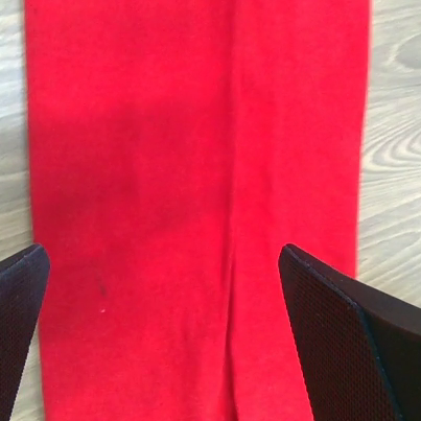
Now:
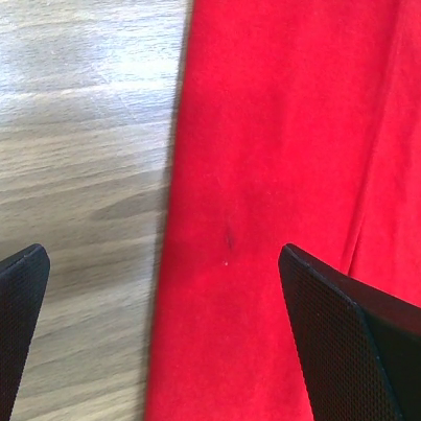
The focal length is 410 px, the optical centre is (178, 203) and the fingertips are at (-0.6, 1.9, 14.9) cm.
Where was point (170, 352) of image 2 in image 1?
[63, 400]
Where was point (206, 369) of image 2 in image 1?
[102, 407]
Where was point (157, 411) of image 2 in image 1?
out of view
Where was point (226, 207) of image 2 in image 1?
[94, 258]
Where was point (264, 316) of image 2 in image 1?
[151, 349]
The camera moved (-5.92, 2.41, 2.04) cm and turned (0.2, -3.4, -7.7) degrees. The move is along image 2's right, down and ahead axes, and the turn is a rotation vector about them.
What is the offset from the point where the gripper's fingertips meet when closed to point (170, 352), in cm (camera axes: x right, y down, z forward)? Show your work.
Same point in image 1: (63, 400)
Lens distortion: small
Without the rotation = (63, 400) rotated by (-0.2, 3.4, 7.7) degrees = (64, 383)
Shift in x = 64 - 170 = -106 px
Pixels from centre = 64 - 178 = -114 px
Depth = (focal length * move right - pixels from centre * move ahead) / shift = (410 * (-5.92) - (-114) * 2.04) / (-106) = (-2427.2 - (-232.56)) / (-106) = -2194.64 / (-106) = 20.7 cm
Right of the camera = (x - centre x) * depth / focal length = (170 - 178) * 20.7 / 410 = -0.4 cm
Down from the camera = (y - centre y) * depth / focal length = (352 - 203) * 20.7 / 410 = 7.5 cm
Offset = (right, down, depth) - fingertips = (-0.4, 7.5, 20.7) - (-0.6, 1.9, 14.9) = (0.2, 5.6, 5.8) cm
Would the fingertips close on that exact spot? no
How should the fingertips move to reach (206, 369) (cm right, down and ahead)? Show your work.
Same point in image 1: (102, 407)
Lens distortion: small
Without the rotation = (102, 407) rotated by (-0.2, 3.4, 7.7) degrees = (100, 396)
Shift in x = 100 - 206 = -106 px
Pixels from centre = 100 - 178 = -78 px
Depth = (focal length * move right - pixels from centre * move ahead) / shift = (410 * (-5.92) - (-78) * 2.04) / (-106) = (-2427.2 - (-159.12)) / (-106) = -2268.08 / (-106) = 21.4 cm
Right of the camera = (x - centre x) * depth / focal length = (206 - 178) * 21.4 / 410 = 1.5 cm
Down from the camera = (y - centre y) * depth / focal length = (369 - 203) * 21.4 / 410 = 8.7 cm
Offset = (right, down, depth) - fingertips = (1.5, 8.7, 21.4) - (-0.6, 1.9, 14.9) = (2.1, 6.8, 6.5) cm
Would the fingertips close on that exact spot? no
